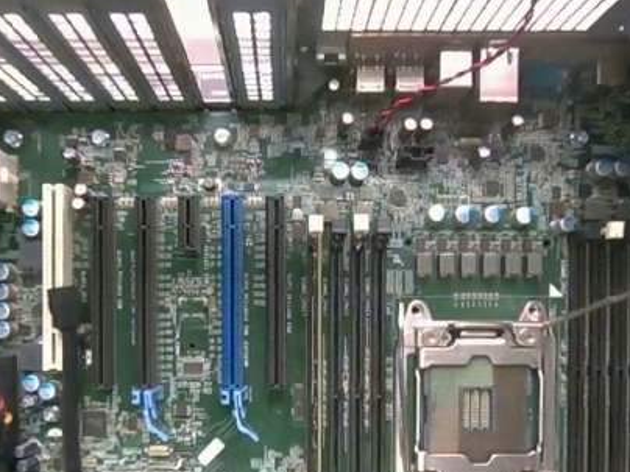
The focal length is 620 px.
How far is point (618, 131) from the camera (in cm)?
29.8
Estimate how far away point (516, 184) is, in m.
0.30
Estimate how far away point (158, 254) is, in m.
0.30
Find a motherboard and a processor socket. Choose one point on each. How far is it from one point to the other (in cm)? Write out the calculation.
Motherboard: pixel (326, 293), depth ~ 29.6 cm
Processor socket: pixel (476, 382), depth ~ 29.5 cm
Offset across the image ~ 8.4 cm
Depth offset = 29.6 - 29.5 = 0.1 cm
Total distance = sqrt(offset across the image**2 + depth offset**2) = sqrt(8.4**2 + 0.1**2) = 8.4 cm
